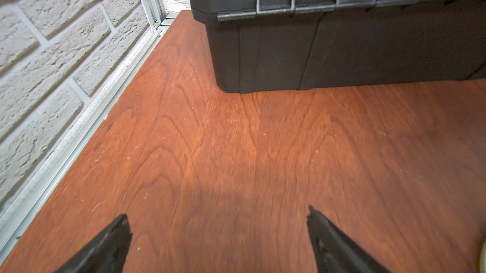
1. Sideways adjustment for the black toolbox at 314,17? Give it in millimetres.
75 to the right
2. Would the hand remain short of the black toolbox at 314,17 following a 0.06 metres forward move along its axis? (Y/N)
Y.
